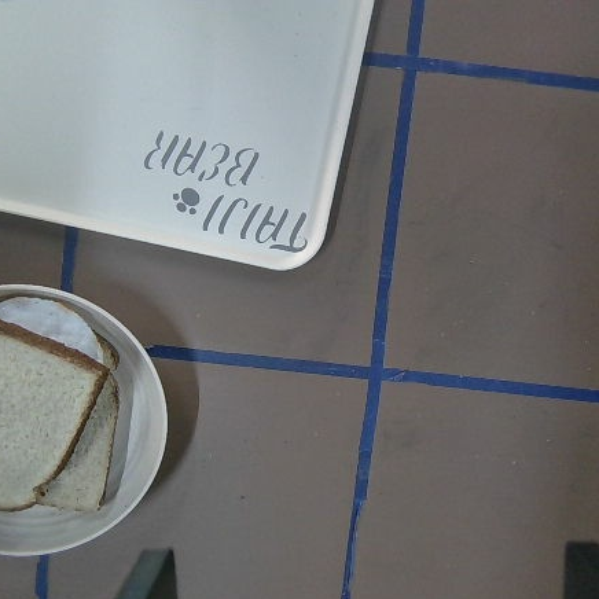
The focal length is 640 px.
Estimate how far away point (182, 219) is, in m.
0.487
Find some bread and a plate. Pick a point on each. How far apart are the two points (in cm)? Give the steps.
Bread: pixel (8, 401), depth ≈ 45.4 cm
Plate: pixel (39, 529), depth ≈ 49.3 cm
Offset in the image plane ≈ 10.3 cm
Depth offset = 49.3 - 45.4 = 3.9 cm
Straight-line distance = √(offset in the image plane² + depth offset²) = √(10.3² + 3.9²) = 11.0 cm
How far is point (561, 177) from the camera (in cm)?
49.1
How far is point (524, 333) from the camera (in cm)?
49.9
